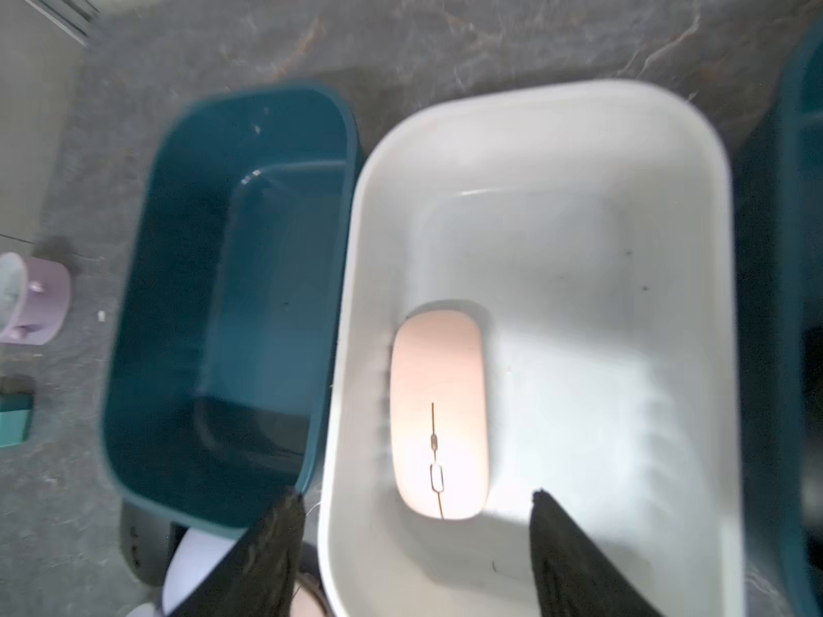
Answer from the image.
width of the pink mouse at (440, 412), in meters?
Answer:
0.053 meters.
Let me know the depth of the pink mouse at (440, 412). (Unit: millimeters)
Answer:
184 millimeters.
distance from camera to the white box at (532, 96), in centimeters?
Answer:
15.2 centimeters.
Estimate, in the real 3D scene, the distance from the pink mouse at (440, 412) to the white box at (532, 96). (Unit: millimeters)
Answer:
147 millimeters.
